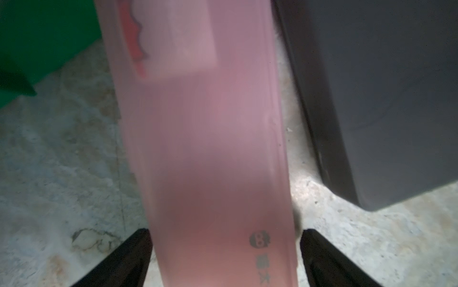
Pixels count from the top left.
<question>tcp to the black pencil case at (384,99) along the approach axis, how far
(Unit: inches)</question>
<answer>0.5 inches</answer>
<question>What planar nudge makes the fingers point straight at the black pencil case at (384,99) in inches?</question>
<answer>2.8 inches to the right, then 2.8 inches up</answer>
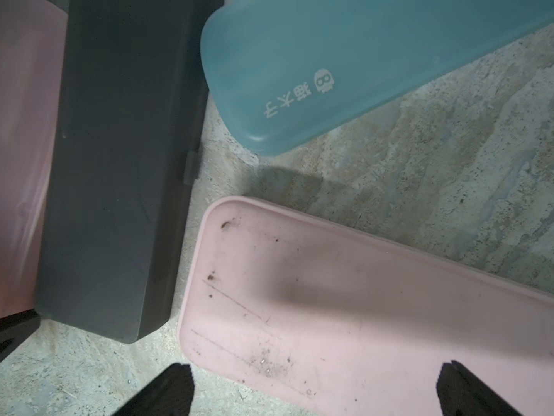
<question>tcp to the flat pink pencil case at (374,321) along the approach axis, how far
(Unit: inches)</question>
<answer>1.2 inches</answer>
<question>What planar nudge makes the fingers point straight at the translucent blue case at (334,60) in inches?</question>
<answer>0.5 inches to the right, then 4.0 inches up</answer>
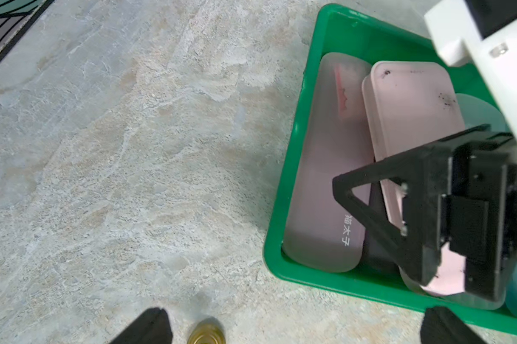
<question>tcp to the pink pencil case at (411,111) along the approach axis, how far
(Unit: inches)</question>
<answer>7.9 inches</answer>
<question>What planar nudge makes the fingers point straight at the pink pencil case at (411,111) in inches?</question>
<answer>4.3 inches to the right, then 0.0 inches up</answer>
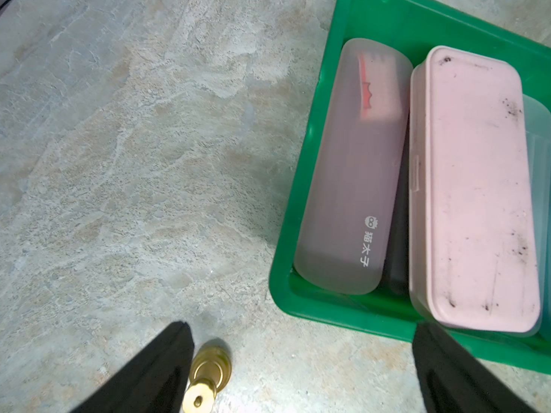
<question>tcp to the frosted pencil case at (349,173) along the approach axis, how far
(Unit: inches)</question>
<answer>5.2 inches</answer>
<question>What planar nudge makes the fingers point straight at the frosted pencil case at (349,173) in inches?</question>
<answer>1.5 inches to the right, then 0.2 inches up</answer>
